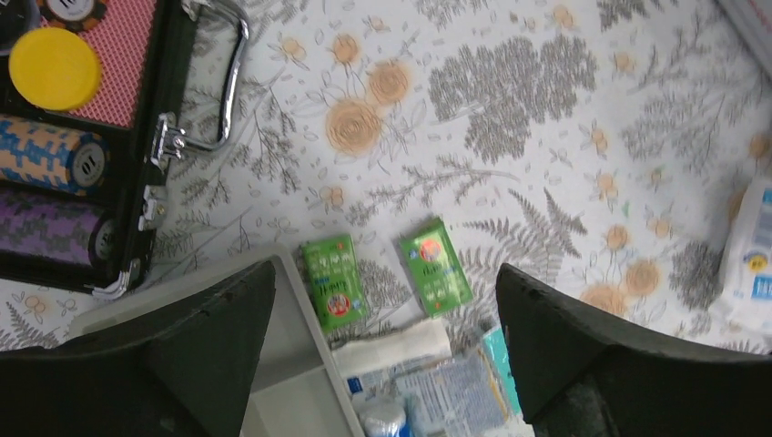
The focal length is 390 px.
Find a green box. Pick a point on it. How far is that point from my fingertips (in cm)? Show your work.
Where the fingertips would meet: pixel (382, 272), depth ≈ 14.9 cm
Green box: pixel (330, 259), depth ≈ 26.6 cm
Ahead = object depth − fingertip depth = 26.6 − 14.9 = 11.7 cm
Right of the fingertips ≈ -3.6 cm
Down from the fingertips ≈ 0.6 cm
Straight-line distance = √(ahead² + right² + down²) = √(11.7² + (-3.6)² + 0.6²) = 12.3 cm
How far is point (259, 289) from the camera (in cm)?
13.1
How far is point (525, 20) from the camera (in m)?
0.290
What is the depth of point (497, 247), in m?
0.296
